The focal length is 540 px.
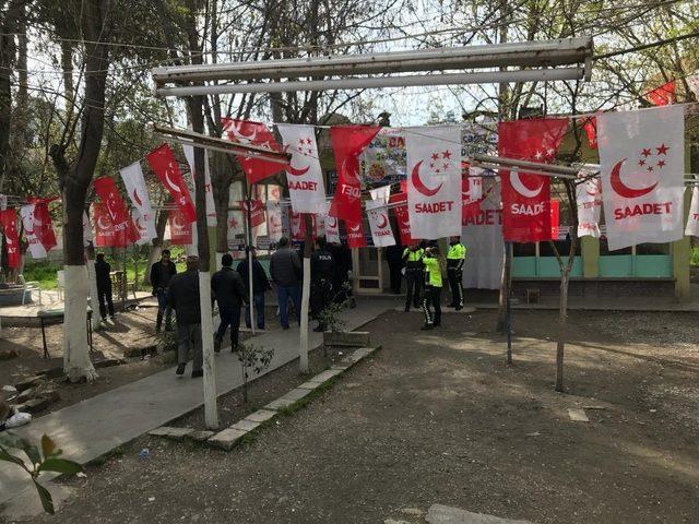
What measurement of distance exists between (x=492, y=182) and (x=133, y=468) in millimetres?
10517

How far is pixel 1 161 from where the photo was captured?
12.0 m

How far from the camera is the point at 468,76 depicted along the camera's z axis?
4324 millimetres

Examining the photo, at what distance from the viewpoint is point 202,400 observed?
692 centimetres

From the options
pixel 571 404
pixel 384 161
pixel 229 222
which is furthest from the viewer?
pixel 229 222

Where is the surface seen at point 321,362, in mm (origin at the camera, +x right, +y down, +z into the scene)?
(-456, 1653, 8773)

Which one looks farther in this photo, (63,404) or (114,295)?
(114,295)

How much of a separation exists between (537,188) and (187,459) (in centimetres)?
515

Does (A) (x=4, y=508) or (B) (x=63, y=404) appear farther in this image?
(B) (x=63, y=404)

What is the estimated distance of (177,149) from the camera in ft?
47.6

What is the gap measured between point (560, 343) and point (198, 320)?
5.10 metres

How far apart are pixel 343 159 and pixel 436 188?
4.26 feet

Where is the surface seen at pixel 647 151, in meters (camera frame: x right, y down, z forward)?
(3.02, -1.12, 5.44)

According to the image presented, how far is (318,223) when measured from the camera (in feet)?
48.2

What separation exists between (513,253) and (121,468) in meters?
12.3

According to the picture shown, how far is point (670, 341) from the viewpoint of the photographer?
10.3m

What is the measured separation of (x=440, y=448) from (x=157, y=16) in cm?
852

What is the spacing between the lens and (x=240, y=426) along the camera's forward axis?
5.77 metres

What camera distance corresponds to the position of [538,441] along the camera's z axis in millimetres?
5520

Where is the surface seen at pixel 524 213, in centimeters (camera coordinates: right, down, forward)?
(226, -63, 692)

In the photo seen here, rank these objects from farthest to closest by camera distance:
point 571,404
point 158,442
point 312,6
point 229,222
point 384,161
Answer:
point 229,222 → point 384,161 → point 312,6 → point 571,404 → point 158,442

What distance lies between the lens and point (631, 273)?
14.4m

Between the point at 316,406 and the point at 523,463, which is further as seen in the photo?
the point at 316,406
